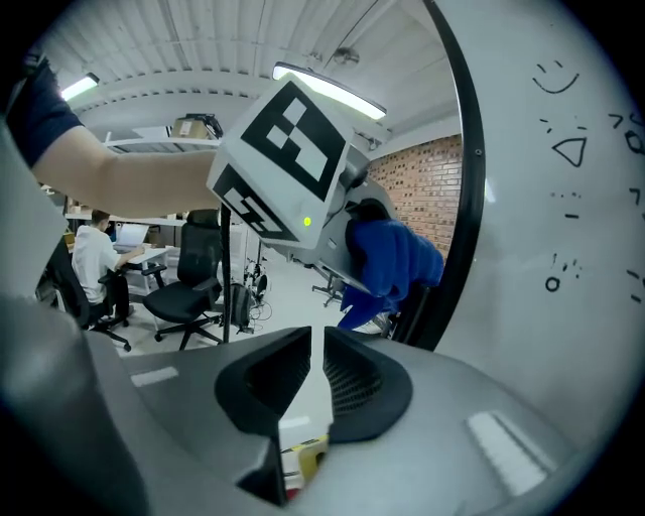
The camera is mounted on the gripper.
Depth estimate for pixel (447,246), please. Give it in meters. 1.14 m
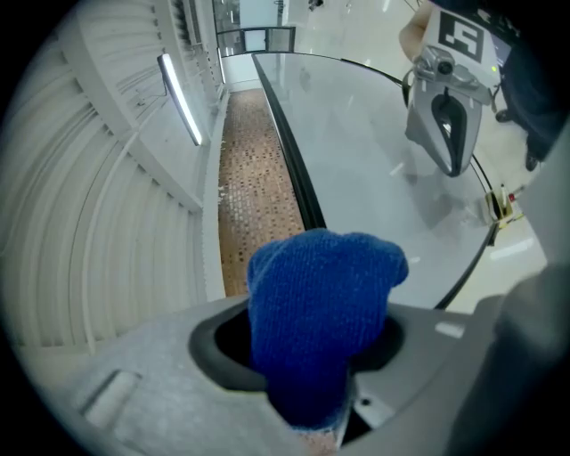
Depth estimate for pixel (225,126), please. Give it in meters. 2.46 m
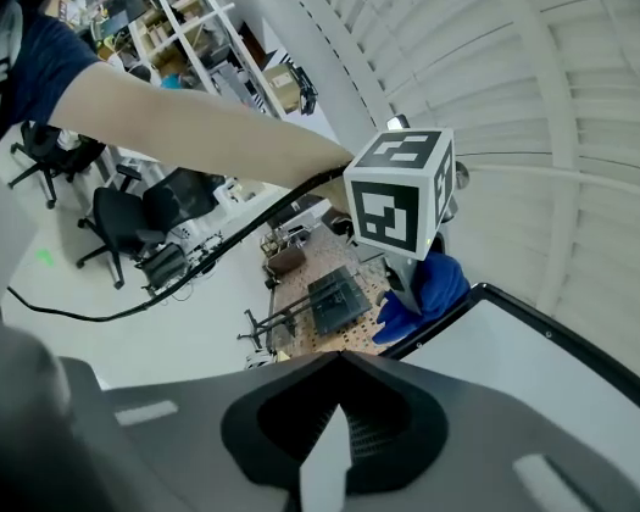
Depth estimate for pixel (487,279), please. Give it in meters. 1.44 m
